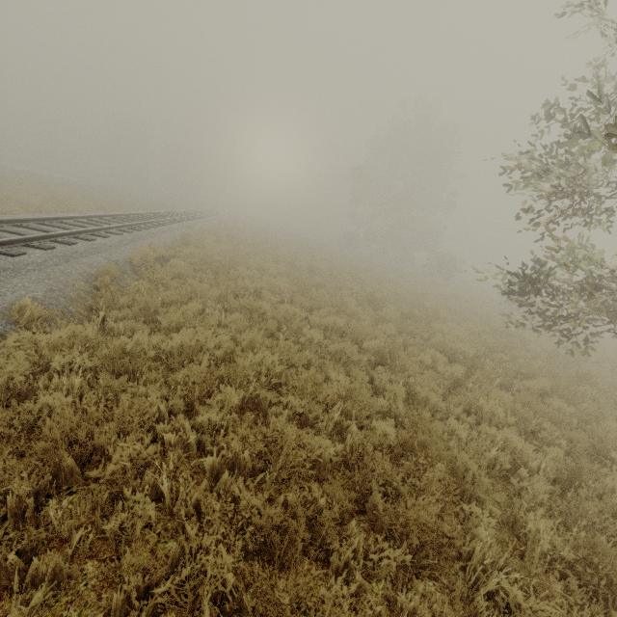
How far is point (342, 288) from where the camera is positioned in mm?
14133

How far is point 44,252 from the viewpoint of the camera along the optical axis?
755 cm

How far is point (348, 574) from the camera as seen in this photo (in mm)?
2787

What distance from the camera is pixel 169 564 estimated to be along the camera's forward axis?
2465 millimetres

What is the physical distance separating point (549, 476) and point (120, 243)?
13.0m

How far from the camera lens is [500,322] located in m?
15.5

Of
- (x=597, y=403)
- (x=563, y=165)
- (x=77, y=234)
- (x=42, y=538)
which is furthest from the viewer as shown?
(x=77, y=234)

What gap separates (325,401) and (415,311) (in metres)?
8.69

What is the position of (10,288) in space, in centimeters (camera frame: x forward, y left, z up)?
(551, 533, 35)

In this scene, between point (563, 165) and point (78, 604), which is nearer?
point (78, 604)

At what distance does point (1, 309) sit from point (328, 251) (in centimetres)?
2536

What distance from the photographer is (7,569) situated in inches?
85.1

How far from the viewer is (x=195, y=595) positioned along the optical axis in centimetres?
228

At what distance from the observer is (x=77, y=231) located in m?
9.70

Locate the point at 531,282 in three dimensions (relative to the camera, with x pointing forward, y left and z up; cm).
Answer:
(785, -568, 65)

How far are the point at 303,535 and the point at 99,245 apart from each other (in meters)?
10.5

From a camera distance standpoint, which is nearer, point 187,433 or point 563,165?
point 187,433

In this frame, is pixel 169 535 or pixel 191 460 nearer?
pixel 169 535

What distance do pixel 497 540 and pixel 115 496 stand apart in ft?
13.2

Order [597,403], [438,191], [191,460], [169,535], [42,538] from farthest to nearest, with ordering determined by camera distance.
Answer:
[438,191], [597,403], [191,460], [169,535], [42,538]

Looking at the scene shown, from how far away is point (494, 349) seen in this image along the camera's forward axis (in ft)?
33.7
